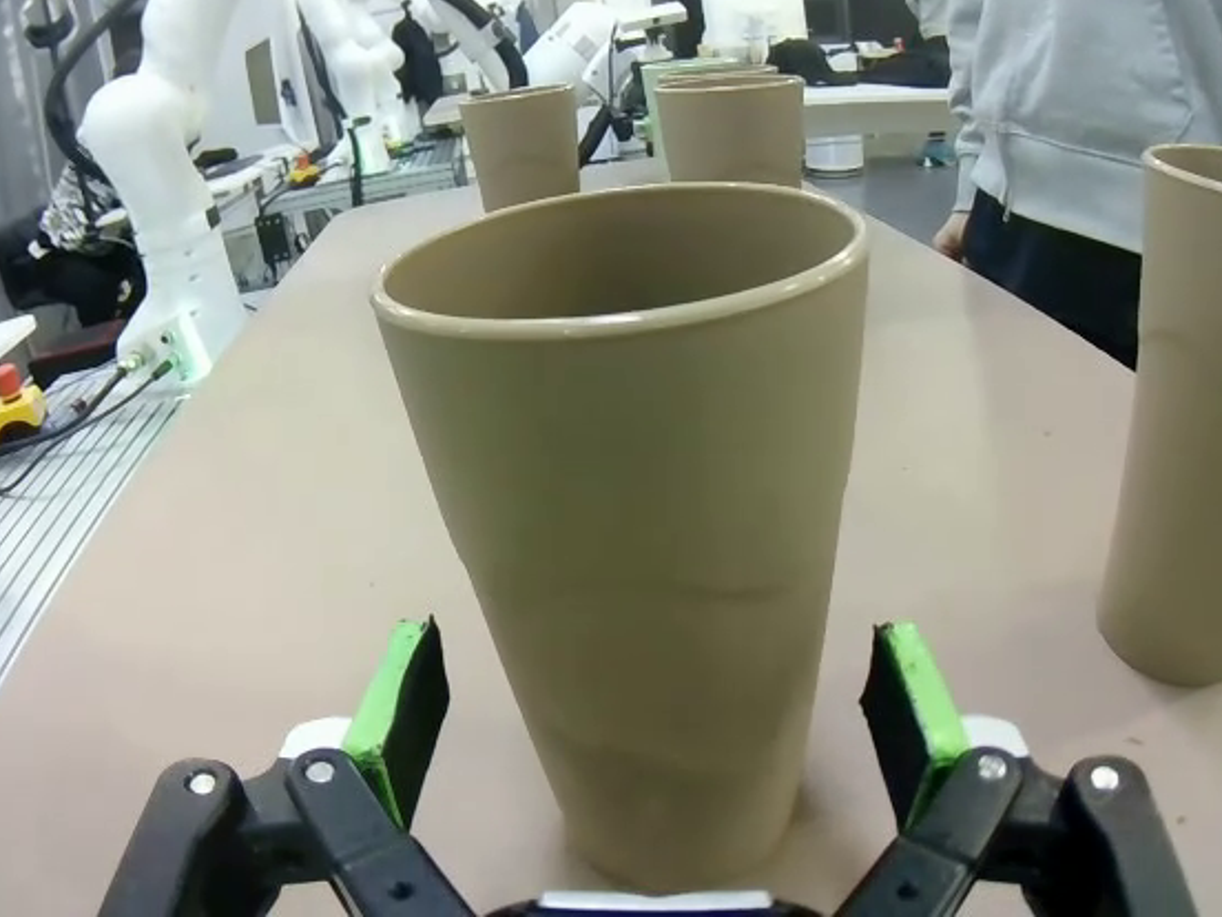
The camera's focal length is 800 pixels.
1. To have a horizontal scan of the image reach the tan cup at (1212, 519) only after the tan-brown cup at (627, 364), should it begin at the left or right edge?
Left.
2. For a vector drawn from the tan cup at (1212, 519) to the tan-brown cup at (627, 364) in image coordinates, does its horizontal component point right or left?
Left.
3. With equal real widths, which would appear narrower in the image: the tan-brown cup at (627, 364) or the tan cup at (1212, 519)?
The tan cup.
4. Moving your eyes downward from the top of the picture, which do you hit first: the tan-brown cup at (627, 364) or the tan cup at (1212, 519)?
The tan-brown cup.
